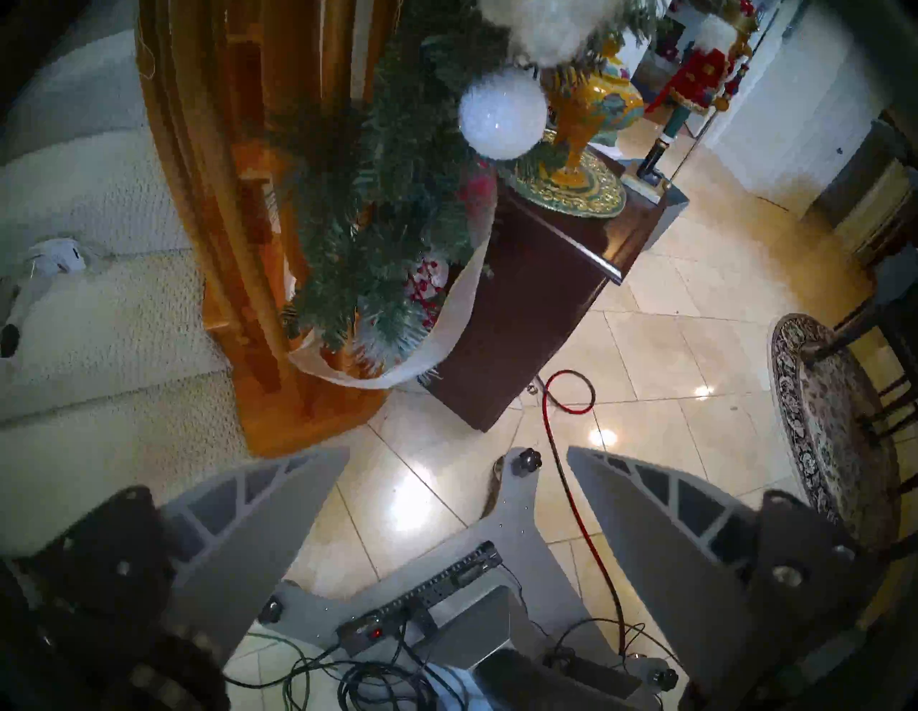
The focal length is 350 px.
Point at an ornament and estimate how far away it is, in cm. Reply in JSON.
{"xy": [505, 107], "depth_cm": 22.9}
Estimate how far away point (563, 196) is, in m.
0.503
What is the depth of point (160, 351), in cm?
62.1
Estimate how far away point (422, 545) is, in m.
0.844
